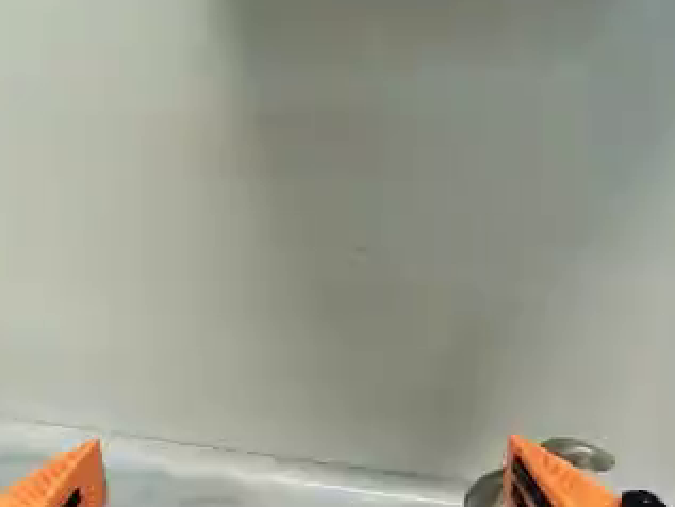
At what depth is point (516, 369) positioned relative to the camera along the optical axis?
37.8 centimetres

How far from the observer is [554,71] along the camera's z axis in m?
0.307

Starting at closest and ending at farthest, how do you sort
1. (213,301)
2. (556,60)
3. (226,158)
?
(556,60) < (226,158) < (213,301)

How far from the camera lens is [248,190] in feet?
1.167

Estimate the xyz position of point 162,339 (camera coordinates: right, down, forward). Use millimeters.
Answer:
(-146, 72, 411)

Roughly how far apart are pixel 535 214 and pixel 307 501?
0.296 metres

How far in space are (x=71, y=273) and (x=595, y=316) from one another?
39.2 cm

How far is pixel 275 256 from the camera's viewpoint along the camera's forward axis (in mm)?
370

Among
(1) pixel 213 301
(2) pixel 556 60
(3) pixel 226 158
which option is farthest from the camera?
(1) pixel 213 301

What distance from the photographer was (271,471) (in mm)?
427

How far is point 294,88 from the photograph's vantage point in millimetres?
328

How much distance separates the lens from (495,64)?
31.0cm

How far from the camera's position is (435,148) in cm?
33.0

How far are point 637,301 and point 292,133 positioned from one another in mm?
250

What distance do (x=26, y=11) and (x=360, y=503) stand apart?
0.433 metres

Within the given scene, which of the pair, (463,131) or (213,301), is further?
(213,301)

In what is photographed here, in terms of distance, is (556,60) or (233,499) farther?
(233,499)

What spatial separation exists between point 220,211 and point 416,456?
0.257 meters

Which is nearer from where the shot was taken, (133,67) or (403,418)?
(133,67)

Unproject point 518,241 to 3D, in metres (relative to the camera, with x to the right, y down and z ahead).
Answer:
(0.116, -0.006, 0.344)

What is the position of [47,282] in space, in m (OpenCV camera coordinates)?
(-0.240, 0.024, 0.406)

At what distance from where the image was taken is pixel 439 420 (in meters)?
0.403

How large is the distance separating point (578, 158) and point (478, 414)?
19.8 cm
